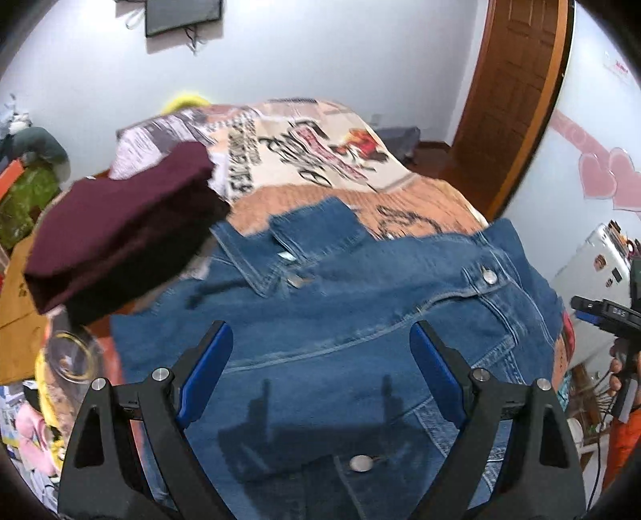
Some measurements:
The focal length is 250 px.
I'd like the distance from the camera to the spot at <307, 321>.
Answer:
24.0 cm
Farther one, the spot at <432, 124> or the spot at <237, 378>?
Answer:
the spot at <432, 124>
How far does the camera sit from the spot at <196, 177>?
Answer:
24.2 cm
